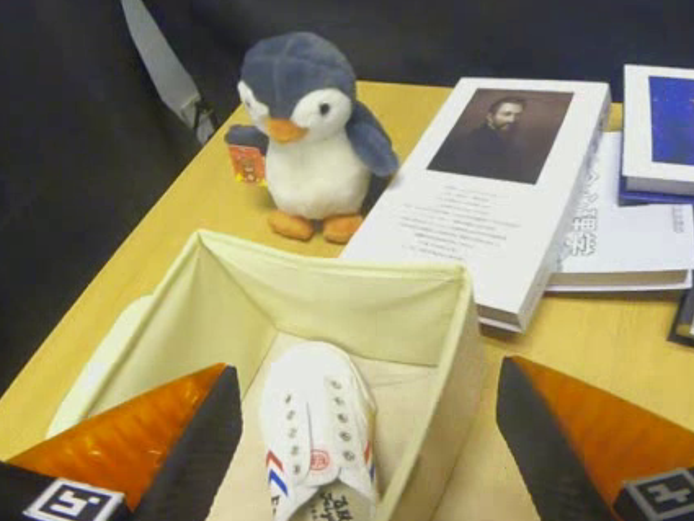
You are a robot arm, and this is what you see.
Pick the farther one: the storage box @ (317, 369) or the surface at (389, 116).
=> the surface at (389, 116)
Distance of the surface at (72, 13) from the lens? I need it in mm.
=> 774 mm
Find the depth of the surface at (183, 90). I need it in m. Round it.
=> 1.10 m
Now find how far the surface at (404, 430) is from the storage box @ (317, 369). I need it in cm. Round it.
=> 9 cm
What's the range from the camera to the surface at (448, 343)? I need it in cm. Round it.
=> 26 cm
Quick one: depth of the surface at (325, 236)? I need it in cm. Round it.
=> 57 cm
